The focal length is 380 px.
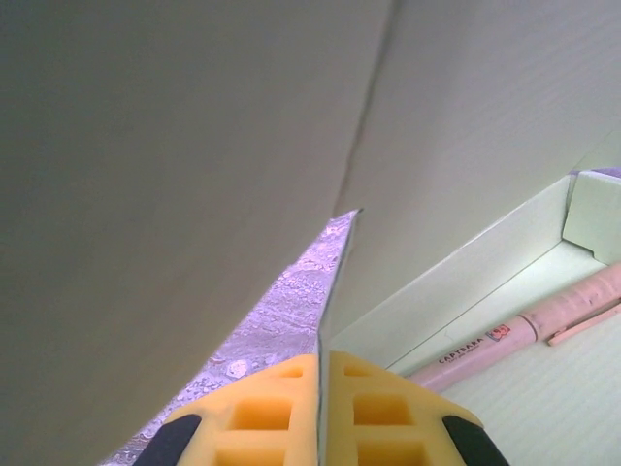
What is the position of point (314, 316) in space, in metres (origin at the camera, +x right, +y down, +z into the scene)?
(0.000, 0.043, 0.200)

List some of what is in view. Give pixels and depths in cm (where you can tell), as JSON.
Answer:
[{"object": "box", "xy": [466, 146]}, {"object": "wall", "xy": [456, 277], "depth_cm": 15.4}]

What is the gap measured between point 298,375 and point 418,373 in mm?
86

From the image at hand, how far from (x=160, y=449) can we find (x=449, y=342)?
135 mm

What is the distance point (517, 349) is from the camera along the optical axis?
153mm

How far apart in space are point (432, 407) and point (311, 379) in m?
0.023

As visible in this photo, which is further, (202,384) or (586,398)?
(202,384)

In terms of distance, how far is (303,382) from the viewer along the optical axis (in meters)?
0.074

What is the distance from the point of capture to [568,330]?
154mm

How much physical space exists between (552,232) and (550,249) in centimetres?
1.1

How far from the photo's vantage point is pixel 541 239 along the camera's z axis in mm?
174

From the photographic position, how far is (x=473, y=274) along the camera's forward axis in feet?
0.521

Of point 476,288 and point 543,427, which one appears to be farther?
point 476,288

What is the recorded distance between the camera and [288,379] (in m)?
0.076

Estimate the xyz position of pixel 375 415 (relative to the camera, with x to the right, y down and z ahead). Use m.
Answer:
(0.011, 0.034, 0.071)

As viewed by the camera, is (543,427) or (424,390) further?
(543,427)

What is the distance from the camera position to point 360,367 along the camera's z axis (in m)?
0.081

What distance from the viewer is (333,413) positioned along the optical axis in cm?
6.3
